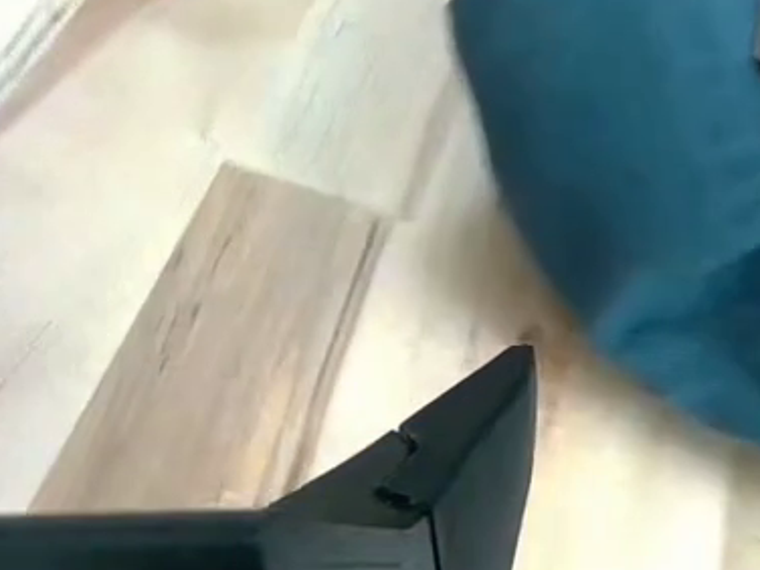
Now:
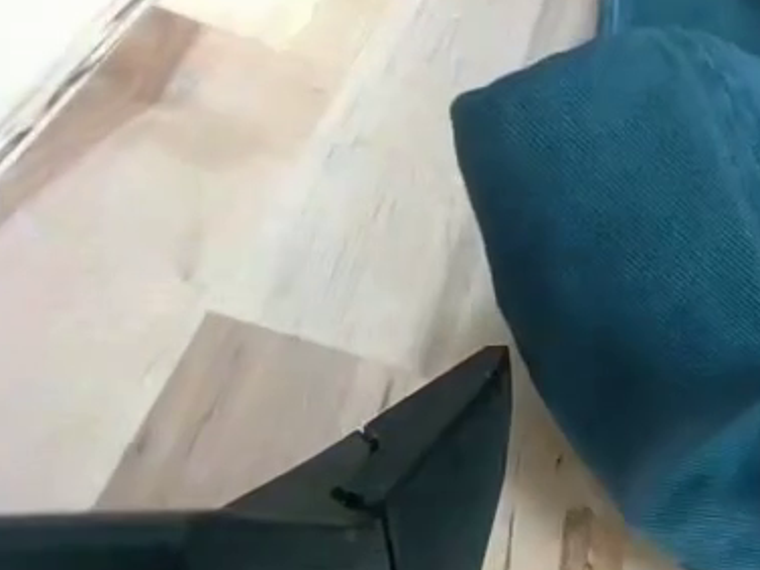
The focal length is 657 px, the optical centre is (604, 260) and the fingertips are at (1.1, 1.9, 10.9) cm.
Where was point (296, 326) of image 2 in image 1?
[299, 174]
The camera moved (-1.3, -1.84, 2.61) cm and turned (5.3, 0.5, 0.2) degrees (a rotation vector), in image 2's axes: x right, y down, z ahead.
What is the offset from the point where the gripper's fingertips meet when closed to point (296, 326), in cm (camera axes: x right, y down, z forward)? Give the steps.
Match in image 1: (299, 174)
Lens distortion: small
Corrected for the turn = (299, 174) rotated by (-5.3, -0.5, -0.2) degrees = (294, 236)
Disparity in y = 236 - 326 = -90 px
Pixels from centre = 236 - 260 = -24 px
Depth = (focal length * move down - pixels from centre * move ahead) / disparity = (657 * (-1.84) - (-24) * 2.61) / (-90) = (-1208.88 - (-62.64)) / (-90) = -1146.24 / (-90) = 12.7 cm
Right of the camera = (x - centre x) * depth / focal length = (296 - 604) * 12.7 / 657 = -6.0 cm
Down from the camera = (y - centre y) * depth / focal length = (326 - 260) * 12.7 / 657 = 1.3 cm
Offset = (right, down, depth) - fingertips = (-6.0, 1.3, 12.7) - (1.1, 1.9, 10.9) = (-7.1, -0.6, 1.8) cm
Would closing now pinch that exact spot? no
